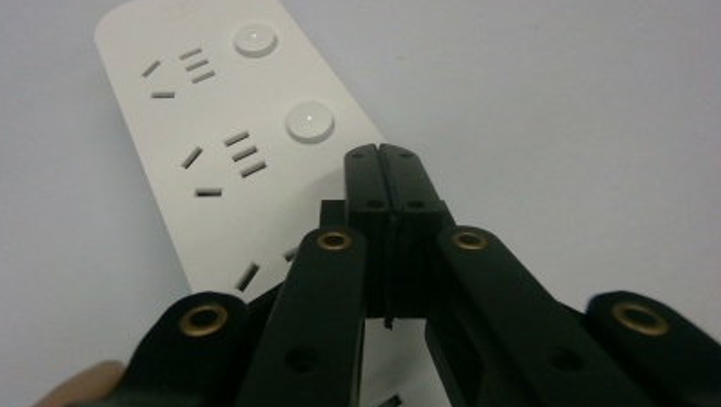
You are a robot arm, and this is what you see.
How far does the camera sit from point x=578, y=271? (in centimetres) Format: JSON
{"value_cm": 13.3}

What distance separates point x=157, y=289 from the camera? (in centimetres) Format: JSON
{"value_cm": 13.2}

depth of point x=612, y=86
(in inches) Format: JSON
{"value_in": 6.7}

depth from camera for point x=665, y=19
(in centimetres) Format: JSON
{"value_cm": 19.0}

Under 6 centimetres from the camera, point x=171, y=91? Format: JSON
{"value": false}

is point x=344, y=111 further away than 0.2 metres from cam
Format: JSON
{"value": false}

